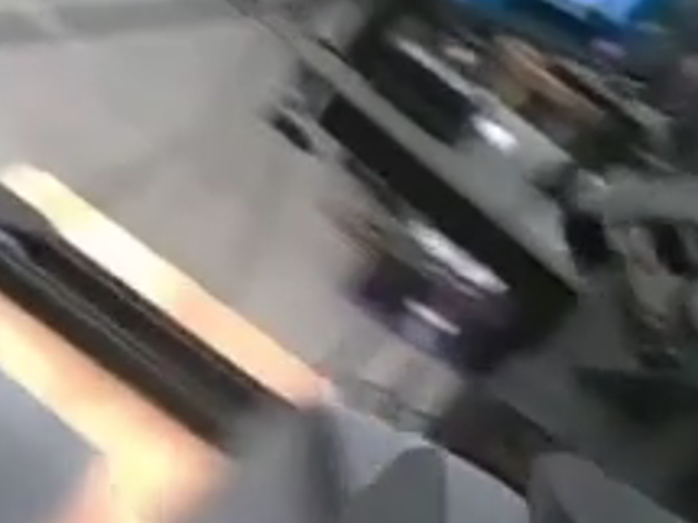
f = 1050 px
### From the camera, how far is the spot at pixel column 112, row 50?
393 centimeters

### Give the depth of the spot at pixel column 277, row 271 relative to the camera.
325 centimeters

### Kindly provide the distance between the spot at pixel column 378, row 82 and the spot at pixel column 112, row 50.
303 centimeters

